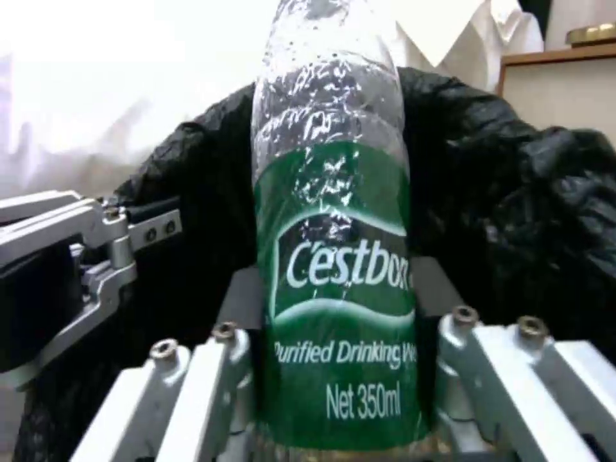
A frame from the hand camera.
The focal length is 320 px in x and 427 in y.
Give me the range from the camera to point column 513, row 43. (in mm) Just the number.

809

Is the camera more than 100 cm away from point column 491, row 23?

no

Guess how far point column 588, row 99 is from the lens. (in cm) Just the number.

56.6

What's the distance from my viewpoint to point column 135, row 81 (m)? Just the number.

0.430

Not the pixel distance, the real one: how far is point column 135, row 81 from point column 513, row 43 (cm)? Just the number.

87.8

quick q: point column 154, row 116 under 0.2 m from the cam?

no

